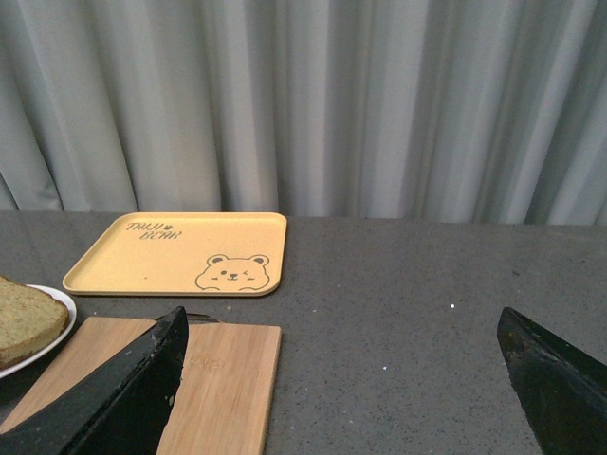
Depth reading at the spot at (363, 216)?
Answer: 75.4 centimeters
Estimate how far the spot at (526, 64) lies from the spot at (240, 247) in the physical scene.
Answer: 54.8 centimeters
Report the point-to-point distance between the spot at (119, 64) and the spot at (363, 216).
Answer: 50.6 centimeters
What's the depth of the spot at (465, 154) in this frame?
Answer: 65.4 centimeters
